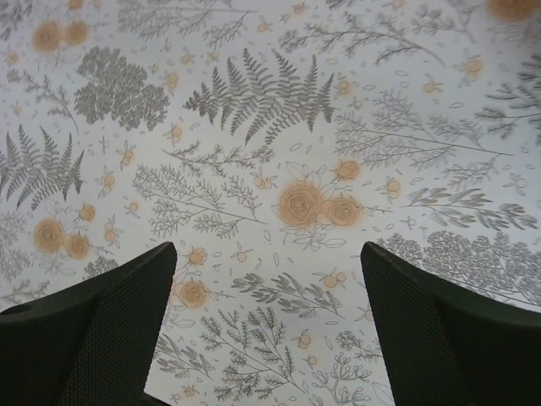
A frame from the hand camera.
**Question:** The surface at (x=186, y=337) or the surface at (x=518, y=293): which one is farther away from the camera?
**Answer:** the surface at (x=186, y=337)

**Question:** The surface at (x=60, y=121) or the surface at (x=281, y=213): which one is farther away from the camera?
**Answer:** the surface at (x=60, y=121)

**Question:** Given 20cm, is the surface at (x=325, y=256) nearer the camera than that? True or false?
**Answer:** false

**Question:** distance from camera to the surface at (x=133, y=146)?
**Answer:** 36.2cm

